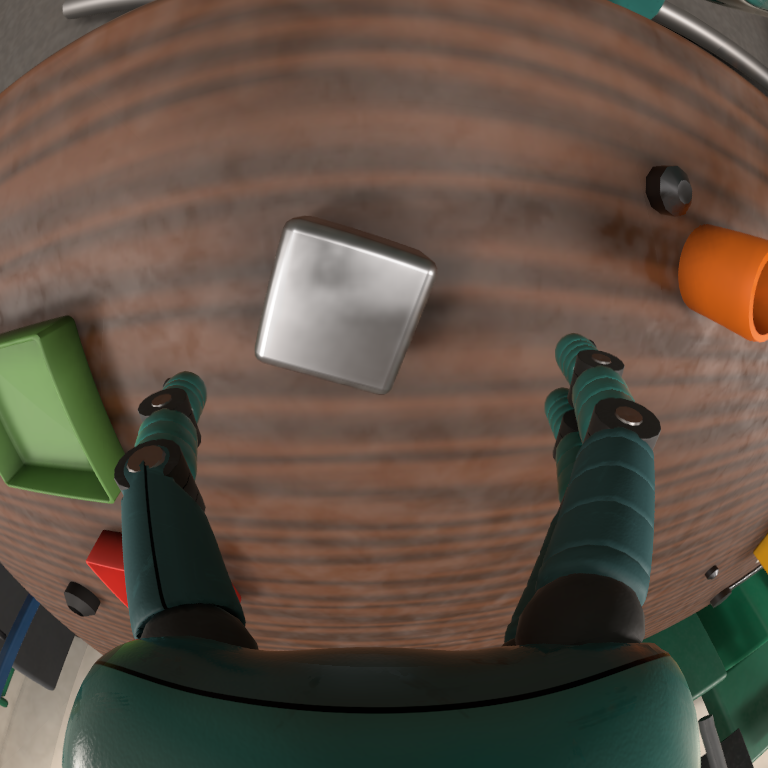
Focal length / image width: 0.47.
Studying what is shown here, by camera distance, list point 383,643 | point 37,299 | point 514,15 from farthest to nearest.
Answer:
1. point 383,643
2. point 37,299
3. point 514,15

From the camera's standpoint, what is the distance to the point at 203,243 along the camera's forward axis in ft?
0.721

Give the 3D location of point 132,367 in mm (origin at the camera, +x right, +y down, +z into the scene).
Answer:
(-218, -14, 260)

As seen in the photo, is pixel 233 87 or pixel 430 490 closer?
pixel 233 87

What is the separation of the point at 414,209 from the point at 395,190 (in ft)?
0.059

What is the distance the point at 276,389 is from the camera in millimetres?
278

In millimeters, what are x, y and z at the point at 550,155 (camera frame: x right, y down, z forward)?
(118, -162, 201)

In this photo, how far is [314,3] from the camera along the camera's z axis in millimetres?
141

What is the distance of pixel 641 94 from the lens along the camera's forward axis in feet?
0.553

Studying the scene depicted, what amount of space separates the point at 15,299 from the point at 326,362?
13.24 inches

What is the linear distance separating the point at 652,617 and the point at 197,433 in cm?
125.1

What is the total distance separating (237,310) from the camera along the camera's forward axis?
0.245m

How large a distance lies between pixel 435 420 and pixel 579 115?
0.896ft

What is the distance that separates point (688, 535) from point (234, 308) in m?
0.804

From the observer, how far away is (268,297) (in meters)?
0.191

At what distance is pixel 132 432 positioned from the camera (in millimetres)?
291

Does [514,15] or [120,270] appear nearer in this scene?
[514,15]

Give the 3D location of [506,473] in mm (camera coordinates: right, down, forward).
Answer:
(121, 89, 335)

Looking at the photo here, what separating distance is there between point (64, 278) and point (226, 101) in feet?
0.659

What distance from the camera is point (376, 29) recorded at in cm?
15.5

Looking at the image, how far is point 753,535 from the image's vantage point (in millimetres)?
584

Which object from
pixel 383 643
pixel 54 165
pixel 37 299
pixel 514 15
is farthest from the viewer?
pixel 383 643

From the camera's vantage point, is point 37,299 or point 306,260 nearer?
point 306,260
